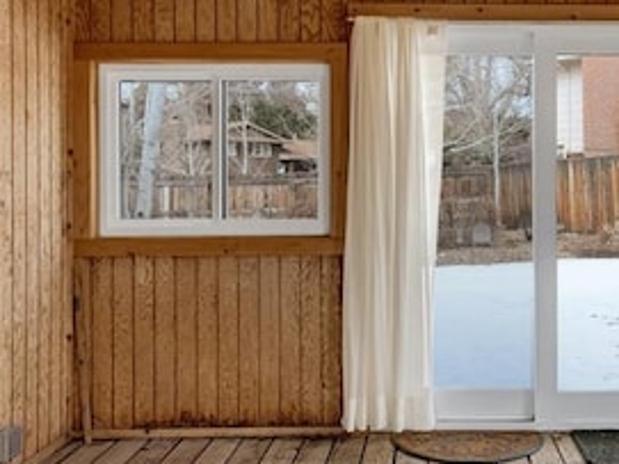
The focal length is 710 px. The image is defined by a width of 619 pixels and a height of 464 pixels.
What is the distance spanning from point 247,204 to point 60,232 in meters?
0.89

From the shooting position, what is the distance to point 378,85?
3381mm

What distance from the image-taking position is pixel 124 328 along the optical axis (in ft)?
12.5

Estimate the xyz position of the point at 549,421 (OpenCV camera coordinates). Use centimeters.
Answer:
(120, 94, 346)

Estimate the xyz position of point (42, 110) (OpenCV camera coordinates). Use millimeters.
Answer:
(-1209, -579, 3556)

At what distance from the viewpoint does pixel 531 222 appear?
11.2 feet

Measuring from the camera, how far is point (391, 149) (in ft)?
11.2

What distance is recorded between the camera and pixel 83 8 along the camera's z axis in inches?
147

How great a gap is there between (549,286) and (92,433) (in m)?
2.36

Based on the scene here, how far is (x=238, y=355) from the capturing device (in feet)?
12.2

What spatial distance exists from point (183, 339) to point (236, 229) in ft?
1.96

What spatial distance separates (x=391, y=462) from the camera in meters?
3.25

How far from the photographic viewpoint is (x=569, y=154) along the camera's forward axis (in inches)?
132

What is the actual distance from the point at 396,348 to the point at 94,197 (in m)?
1.69

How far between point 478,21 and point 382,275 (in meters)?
1.34

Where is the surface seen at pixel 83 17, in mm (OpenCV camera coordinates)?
(-1100, -1087, 3741)

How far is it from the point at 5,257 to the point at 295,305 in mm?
1279

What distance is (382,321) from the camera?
137 inches
